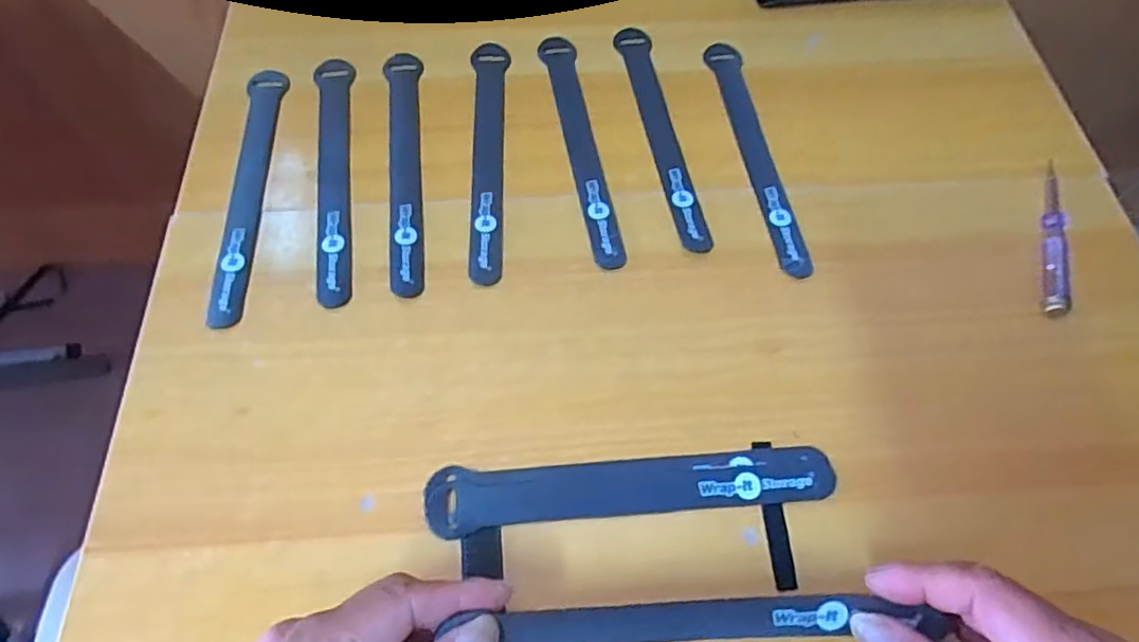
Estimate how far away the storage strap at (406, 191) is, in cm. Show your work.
Opposite edges: (403, 54), (404, 298)
Real size across the line of sight ≈ 15.6 cm
Size in the image = sqrt((404 - 403)^2 + (298 - 54)^2) = 244 px
Focal length ≈ 670 px
Depth = focal length * real size / size in the image = 670 * 15.6 / 244 = 42.8 cm
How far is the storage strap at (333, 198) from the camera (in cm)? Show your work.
Opposite edges: (333, 59), (333, 308)
Real size across the line of sight ≈ 15.9 cm
Size in the image = 308 - 59 = 249 px
Depth = focal length * real size / size in the image = 670 * 15.9 / 249 = 42.8 cm
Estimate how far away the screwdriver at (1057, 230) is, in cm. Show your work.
Opposite edges: (1052, 161), (1056, 316)
Real size across the line of sight ≈ 9.4 cm
Size in the image = sqrt((1056 - 1052)^2 + (316 - 161)^2) = 155 px
Depth = focal length * real size / size in the image = 670 * 9.4 / 155 = 40.6 cm
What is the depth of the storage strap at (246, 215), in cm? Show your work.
Opposite edges: (271, 69), (217, 330)
Real size across the line of sight ≈ 16.7 cm
Size in the image = sqrt((271 - 217)^2 + (330 - 69)^2) = 267 px
Depth = focal length * real size / size in the image = 670 * 16.7 / 267 = 41.9 cm
